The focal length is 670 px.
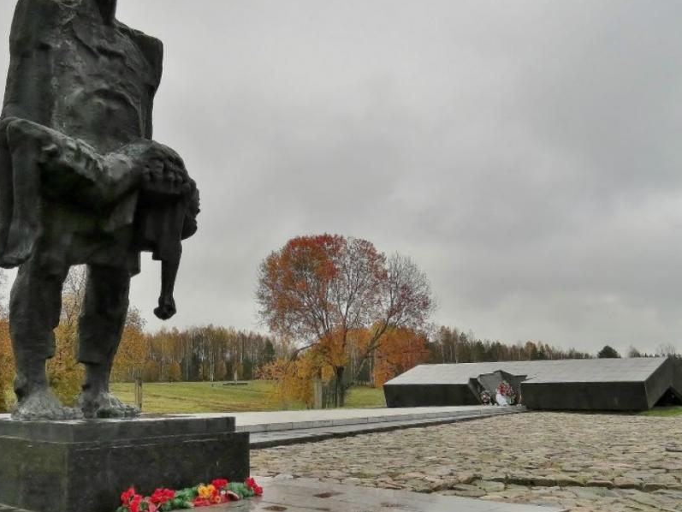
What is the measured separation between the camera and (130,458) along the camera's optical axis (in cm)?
421

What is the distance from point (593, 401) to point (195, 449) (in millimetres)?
20564

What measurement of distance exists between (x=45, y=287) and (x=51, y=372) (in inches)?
660

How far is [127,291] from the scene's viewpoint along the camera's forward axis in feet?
17.4

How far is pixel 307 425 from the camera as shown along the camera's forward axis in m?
14.0

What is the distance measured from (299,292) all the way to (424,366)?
23.6ft

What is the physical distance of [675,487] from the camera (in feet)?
23.0

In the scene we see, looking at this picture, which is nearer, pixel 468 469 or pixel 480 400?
pixel 468 469

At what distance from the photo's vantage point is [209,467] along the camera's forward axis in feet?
15.5

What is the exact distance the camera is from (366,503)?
4685 millimetres

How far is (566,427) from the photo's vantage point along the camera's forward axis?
16.3 meters

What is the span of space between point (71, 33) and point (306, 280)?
90.3 feet

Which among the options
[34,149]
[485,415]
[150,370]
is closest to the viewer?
[34,149]

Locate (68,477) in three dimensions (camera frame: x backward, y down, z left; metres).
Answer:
(-3.83, 1.32, 1.63)

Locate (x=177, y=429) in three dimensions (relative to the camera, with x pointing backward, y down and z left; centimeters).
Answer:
(-457, 121, 114)

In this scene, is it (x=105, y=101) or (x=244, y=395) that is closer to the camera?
(x=105, y=101)

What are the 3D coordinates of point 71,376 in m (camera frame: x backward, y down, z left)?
(-20.23, 3.76, 8.42)

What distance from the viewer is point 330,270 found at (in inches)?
1271

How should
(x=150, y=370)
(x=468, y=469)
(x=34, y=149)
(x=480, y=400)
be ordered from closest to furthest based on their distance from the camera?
(x=34, y=149)
(x=468, y=469)
(x=480, y=400)
(x=150, y=370)

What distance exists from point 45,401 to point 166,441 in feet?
3.09

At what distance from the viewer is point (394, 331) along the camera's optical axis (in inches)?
1339

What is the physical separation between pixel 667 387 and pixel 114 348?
22679mm

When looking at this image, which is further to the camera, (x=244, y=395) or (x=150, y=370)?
(x=150, y=370)
